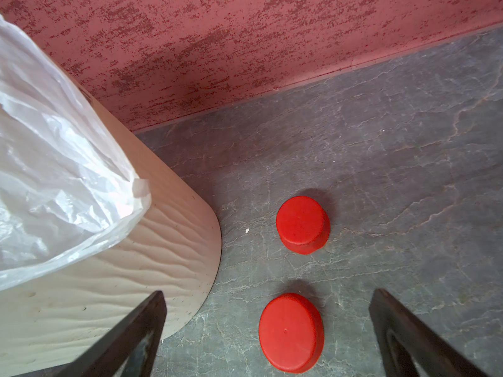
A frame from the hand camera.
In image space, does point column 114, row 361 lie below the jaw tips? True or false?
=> True.
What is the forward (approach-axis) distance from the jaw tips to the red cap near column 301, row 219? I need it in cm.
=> Looks like 16.4 cm.
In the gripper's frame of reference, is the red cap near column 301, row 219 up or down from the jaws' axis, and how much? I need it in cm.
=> For the arm to point straight at the red cap near column 301, row 219, its up/down shift in the gripper's own frame is 7.2 cm down.
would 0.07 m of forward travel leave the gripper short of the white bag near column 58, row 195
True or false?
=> False.
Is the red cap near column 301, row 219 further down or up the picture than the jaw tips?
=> The red cap near column 301, row 219 is further up in the picture.
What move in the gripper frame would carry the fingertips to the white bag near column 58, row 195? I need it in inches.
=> Move 4.3 in left, 1.3 in up and 1.3 in forward.
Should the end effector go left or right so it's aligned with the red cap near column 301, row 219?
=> Right, that's it.
